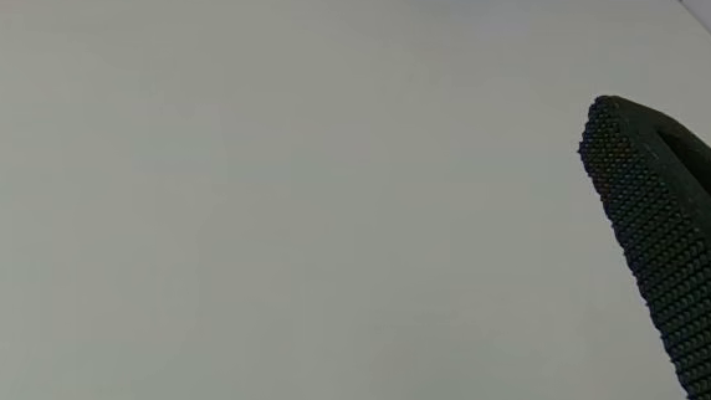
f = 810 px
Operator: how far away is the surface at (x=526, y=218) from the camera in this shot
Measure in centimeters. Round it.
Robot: About 33 centimeters from the camera.
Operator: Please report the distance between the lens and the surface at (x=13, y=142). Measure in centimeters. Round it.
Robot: The camera is 34 centimeters from the surface at (x=13, y=142).
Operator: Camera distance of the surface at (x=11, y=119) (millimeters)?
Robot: 349 millimeters, roughly.
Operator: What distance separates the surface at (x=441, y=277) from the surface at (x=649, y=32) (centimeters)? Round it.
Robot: 22 centimeters
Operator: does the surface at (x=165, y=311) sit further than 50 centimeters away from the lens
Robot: No.
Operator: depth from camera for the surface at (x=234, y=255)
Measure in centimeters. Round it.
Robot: I'd estimate 30 centimeters.
